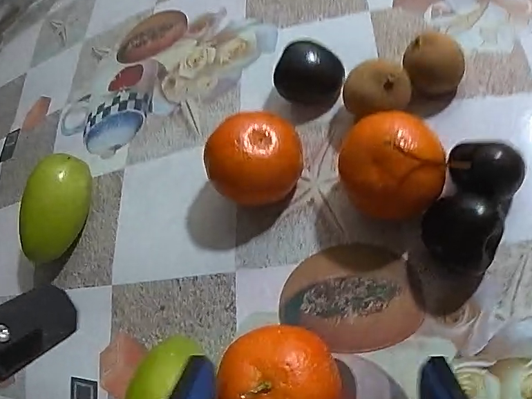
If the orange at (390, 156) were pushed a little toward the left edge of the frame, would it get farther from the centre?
No.
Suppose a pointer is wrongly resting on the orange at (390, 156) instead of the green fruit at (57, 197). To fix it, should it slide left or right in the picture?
Left.
